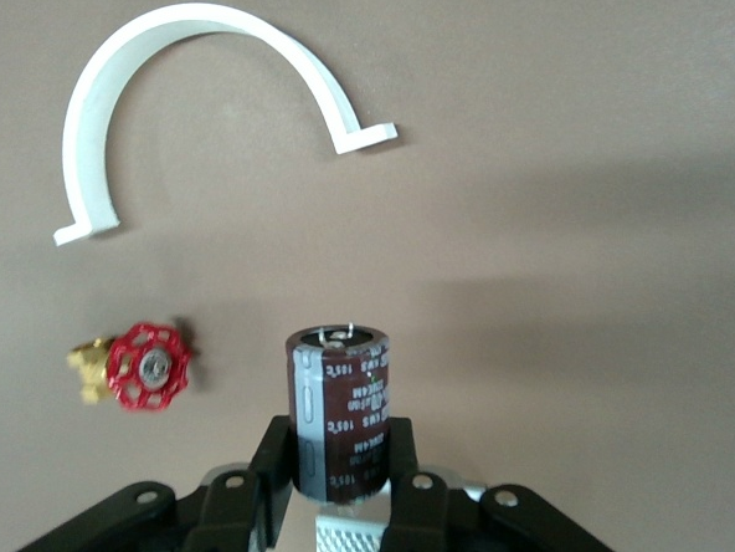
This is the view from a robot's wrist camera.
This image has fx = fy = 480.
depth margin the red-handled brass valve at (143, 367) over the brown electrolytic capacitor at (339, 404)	13.7 centimetres
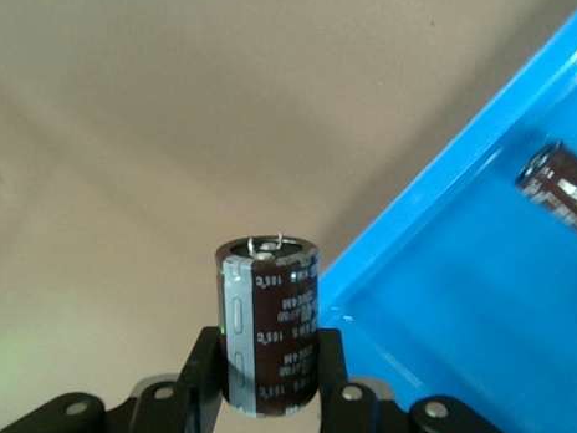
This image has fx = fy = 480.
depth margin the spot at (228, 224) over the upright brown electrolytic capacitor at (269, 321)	18.1 centimetres
